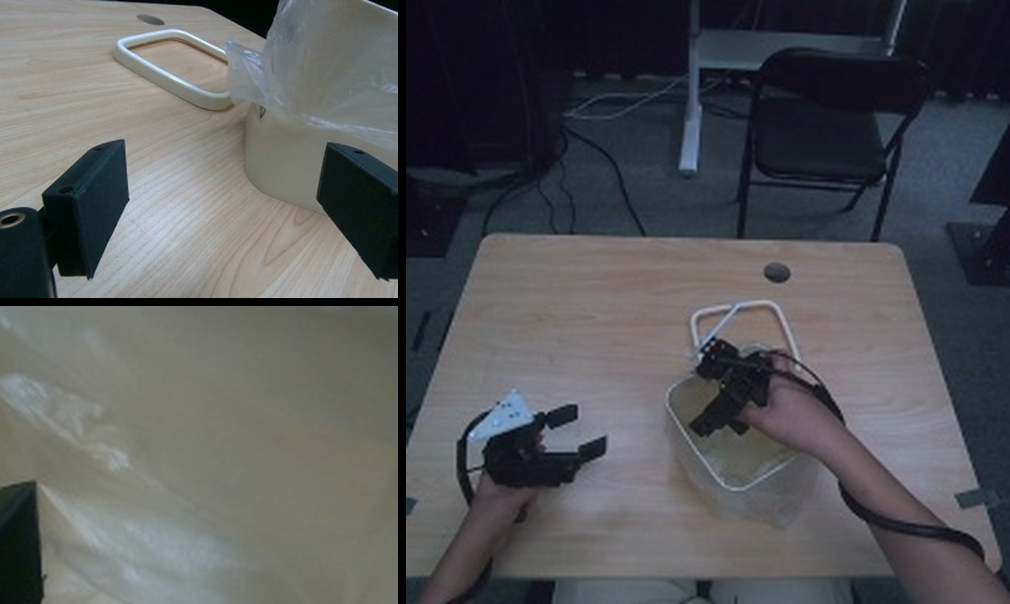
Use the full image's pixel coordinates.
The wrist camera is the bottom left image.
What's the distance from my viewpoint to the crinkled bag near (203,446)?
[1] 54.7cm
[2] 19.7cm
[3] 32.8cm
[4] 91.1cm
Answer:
[2]
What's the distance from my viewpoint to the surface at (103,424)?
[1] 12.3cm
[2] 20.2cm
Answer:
[2]
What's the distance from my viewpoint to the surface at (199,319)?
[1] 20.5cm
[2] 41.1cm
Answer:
[1]
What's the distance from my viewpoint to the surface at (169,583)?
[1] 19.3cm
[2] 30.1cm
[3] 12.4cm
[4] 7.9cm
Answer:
[1]
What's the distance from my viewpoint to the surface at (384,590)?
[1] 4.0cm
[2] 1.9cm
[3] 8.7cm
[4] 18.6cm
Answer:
[4]
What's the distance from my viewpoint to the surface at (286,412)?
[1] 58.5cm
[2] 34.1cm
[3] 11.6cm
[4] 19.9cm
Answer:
[4]
